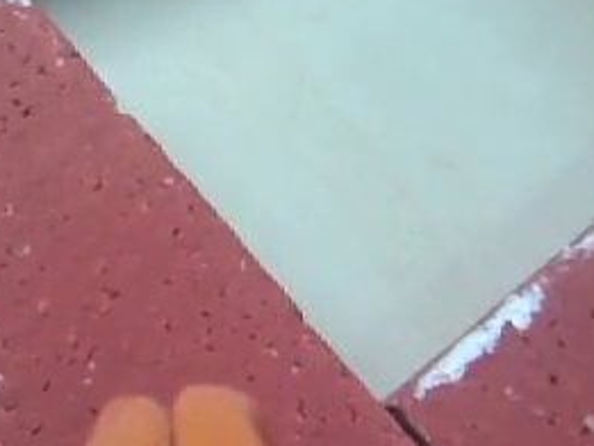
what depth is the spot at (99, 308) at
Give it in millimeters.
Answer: 204 mm.
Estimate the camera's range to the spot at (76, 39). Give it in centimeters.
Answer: 27.1 cm.
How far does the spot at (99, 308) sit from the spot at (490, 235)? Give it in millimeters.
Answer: 103 mm.
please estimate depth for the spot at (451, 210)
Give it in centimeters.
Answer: 26.7 cm.
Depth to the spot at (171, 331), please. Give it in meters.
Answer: 0.204 m.
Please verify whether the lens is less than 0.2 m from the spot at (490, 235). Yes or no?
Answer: No.
